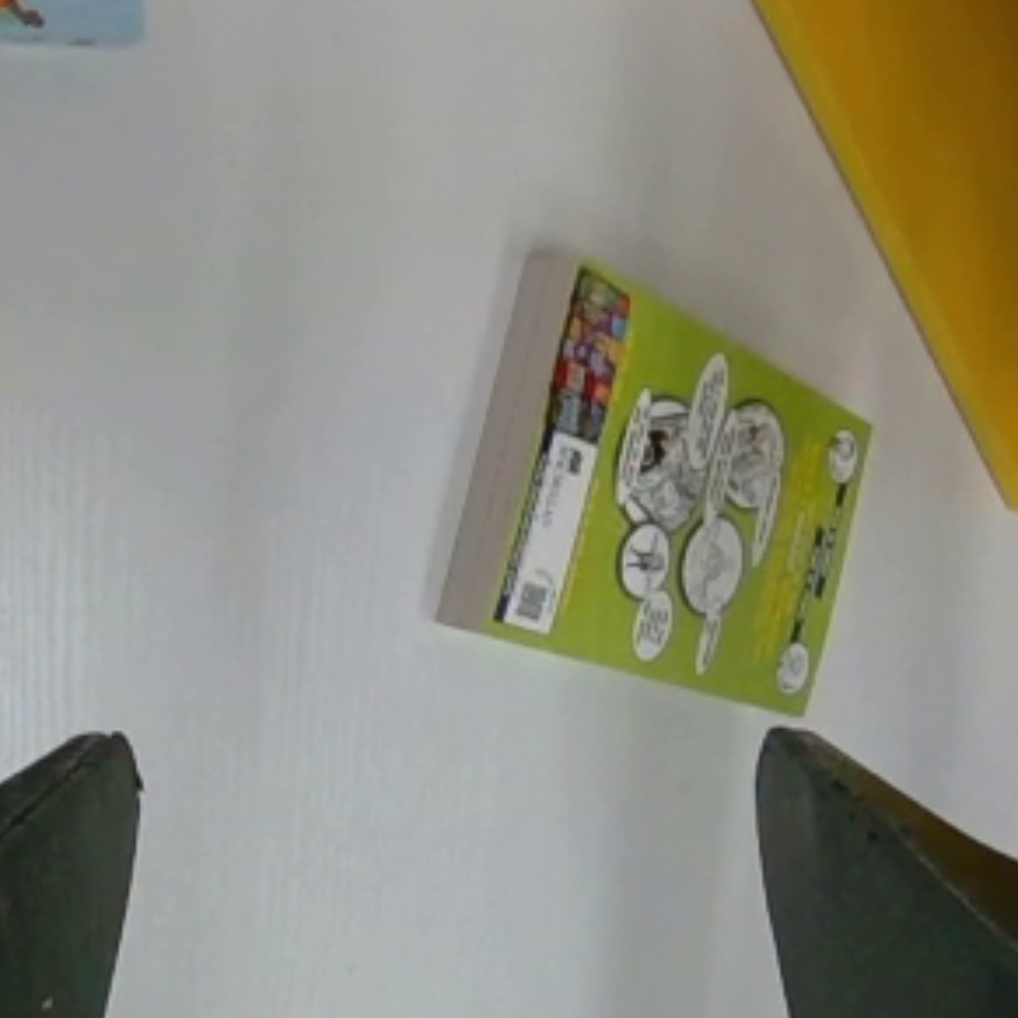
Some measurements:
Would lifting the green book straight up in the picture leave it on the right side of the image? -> yes
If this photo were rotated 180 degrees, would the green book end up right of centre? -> no
